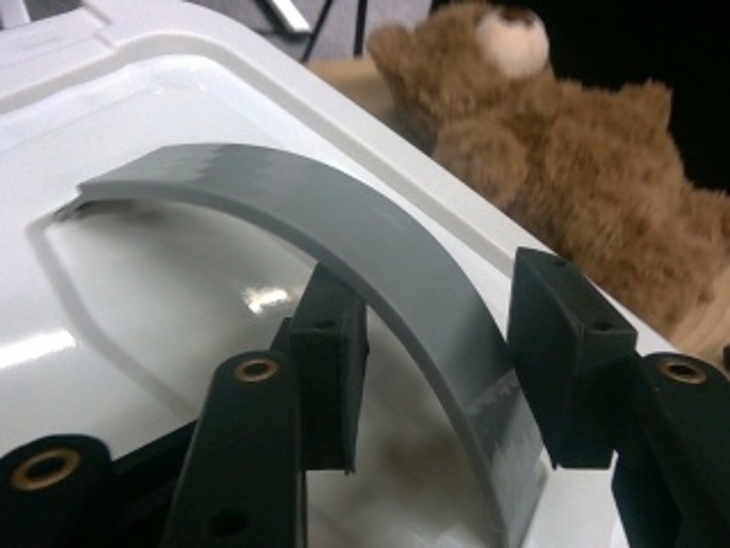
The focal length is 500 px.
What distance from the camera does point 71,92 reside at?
0.194 meters

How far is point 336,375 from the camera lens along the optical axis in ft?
0.251

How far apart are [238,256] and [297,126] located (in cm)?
7.7

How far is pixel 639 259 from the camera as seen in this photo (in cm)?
25.1

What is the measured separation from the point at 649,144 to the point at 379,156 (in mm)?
184

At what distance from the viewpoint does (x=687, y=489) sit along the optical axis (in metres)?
0.053

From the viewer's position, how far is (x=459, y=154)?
27.9cm

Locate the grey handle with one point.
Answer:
(368, 245)

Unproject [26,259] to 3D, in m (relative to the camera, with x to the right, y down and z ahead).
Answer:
(-0.101, -0.004, 0.154)

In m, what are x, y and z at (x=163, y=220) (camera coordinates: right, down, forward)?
(-0.069, -0.019, 0.175)

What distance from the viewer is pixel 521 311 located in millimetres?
105

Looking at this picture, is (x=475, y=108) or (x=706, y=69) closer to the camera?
(x=475, y=108)

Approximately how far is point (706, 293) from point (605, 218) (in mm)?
65

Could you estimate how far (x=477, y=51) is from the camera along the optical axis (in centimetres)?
33.9

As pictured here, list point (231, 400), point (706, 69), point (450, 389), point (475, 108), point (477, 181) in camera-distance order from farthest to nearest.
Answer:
point (706, 69) > point (475, 108) > point (477, 181) > point (450, 389) > point (231, 400)

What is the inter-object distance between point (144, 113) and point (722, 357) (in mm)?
403

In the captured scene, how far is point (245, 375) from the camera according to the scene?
0.071 metres

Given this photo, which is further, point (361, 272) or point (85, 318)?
point (85, 318)
